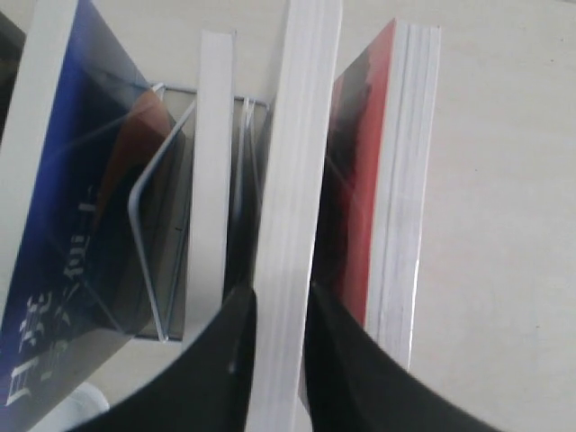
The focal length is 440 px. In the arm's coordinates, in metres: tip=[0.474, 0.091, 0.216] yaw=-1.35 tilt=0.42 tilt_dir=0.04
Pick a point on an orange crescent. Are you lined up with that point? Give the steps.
Orange crescent: pixel (135, 129)
Where the gripper would land: (280, 306)
Error right in the picture ~ -0.064 m
Error up in the picture ~ 0.069 m
Picture right, in the arm's axes = (cos(yaw), sin(yaw)) = (cos(-1.35), sin(-1.35)) = (0.219, -0.976)
Picture up, in the arm's axes = (-sin(yaw), cos(yaw)) = (0.976, 0.219)
Move = error right * picture right + error up * picture up = -0.064 * (0.219, -0.976) + 0.069 * (0.976, 0.219) = (0.053, 0.078) m
Goal = tip + move = (0.474, 0.091) + (0.053, 0.078) = (0.527, 0.169) m
Length of the move = sqrt(0.053**2 + 0.078**2) = 0.094 m
Lined up (within 0.02 m)? 0.094 >= 0.02, so no
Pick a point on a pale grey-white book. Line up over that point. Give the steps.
Pale grey-white book: pixel (301, 135)
Where the gripper would land: (280, 306)
Error right in the picture ~ 0.006 m
Error up in the picture ~ 0.052 m
Picture right, in the arm's axes = (cos(yaw), sin(yaw)) = (cos(-1.35), sin(-1.35)) = (0.219, -0.976)
Picture up, in the arm's axes = (-sin(yaw), cos(yaw)) = (0.976, 0.219)
Move = error right * picture right + error up * picture up = 0.006 * (0.219, -0.976) + 0.052 * (0.976, 0.219) = (0.052, 0.006) m
Goal = tip + move = (0.474, 0.091) + (0.052, 0.006) = (0.526, 0.097) m
Length of the move = sqrt(0.052**2 + 0.006**2) = 0.052 m
Already lined up (within 0.02 m)? 0.052 >= 0.02, so no
